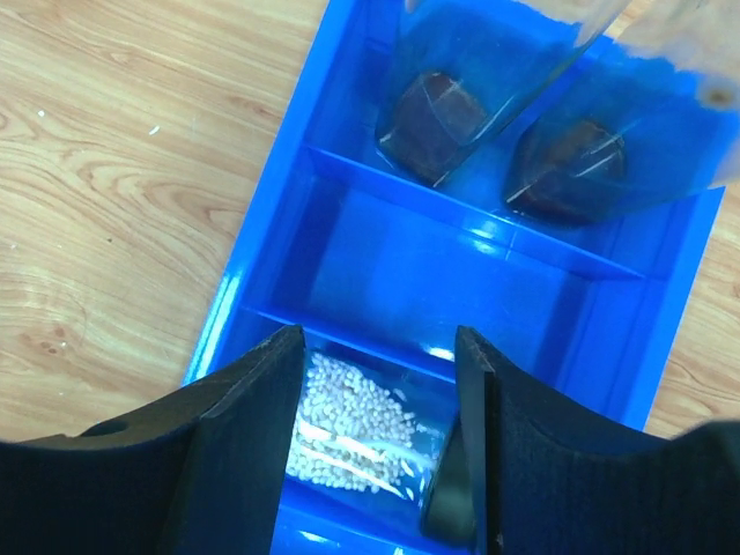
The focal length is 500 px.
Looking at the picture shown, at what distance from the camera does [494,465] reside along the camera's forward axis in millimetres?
98

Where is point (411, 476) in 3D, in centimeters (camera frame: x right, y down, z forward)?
(2.2, 10.5, 26.1)

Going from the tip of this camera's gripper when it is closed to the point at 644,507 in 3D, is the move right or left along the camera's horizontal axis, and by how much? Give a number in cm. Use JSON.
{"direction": "right", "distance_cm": 2.3}

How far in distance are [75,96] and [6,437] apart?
201mm

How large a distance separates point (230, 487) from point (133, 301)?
0.24 m

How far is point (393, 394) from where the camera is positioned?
0.27 metres

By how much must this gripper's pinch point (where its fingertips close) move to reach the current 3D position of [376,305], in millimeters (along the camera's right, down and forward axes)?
(2, -2, 146)

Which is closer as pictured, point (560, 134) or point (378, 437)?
point (560, 134)

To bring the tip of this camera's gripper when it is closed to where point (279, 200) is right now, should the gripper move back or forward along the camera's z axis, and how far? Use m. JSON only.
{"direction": "forward", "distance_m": 0.067}

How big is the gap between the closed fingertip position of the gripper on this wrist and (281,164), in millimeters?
103

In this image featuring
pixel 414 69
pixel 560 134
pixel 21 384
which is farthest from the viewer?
pixel 21 384

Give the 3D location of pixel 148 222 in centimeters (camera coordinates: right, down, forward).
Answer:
(-13.0, -3.2, 29.8)

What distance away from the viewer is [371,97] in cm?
29.4

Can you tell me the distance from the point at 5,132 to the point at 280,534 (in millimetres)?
283

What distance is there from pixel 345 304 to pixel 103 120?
0.585ft

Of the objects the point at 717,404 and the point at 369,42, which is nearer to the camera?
the point at 369,42

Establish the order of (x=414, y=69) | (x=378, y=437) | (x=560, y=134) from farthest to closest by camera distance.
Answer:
(x=378, y=437) > (x=560, y=134) > (x=414, y=69)

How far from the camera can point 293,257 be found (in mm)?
295

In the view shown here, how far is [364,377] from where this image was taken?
259mm

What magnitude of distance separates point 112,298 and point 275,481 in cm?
21.8

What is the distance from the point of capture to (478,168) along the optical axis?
30.0cm

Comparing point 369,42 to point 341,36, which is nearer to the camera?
point 341,36

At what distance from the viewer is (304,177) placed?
0.26m

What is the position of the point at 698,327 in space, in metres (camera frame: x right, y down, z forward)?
(0.211, 0.032, 0.306)

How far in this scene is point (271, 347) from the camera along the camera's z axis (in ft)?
0.41

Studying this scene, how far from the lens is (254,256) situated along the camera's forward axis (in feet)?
0.70

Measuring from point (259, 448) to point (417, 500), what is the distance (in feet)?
0.58
